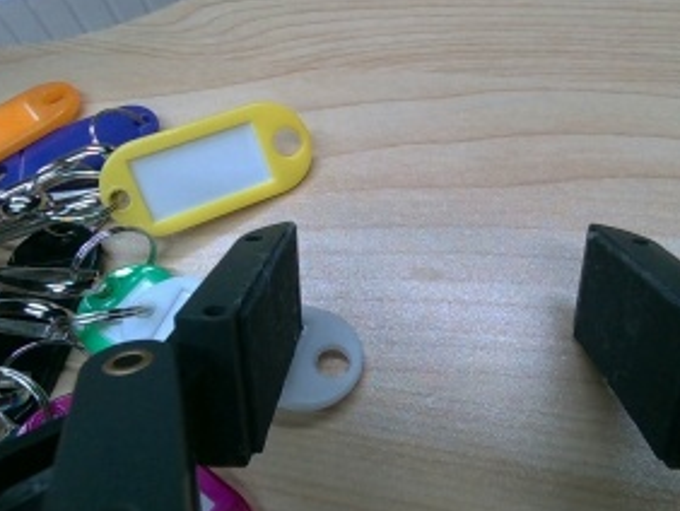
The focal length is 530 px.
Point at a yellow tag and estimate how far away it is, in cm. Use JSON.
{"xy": [210, 167], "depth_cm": 12.0}
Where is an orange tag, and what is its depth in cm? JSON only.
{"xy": [42, 109], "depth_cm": 14.1}
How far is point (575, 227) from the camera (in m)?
0.120
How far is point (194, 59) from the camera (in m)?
0.154
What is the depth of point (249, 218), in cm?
12.5
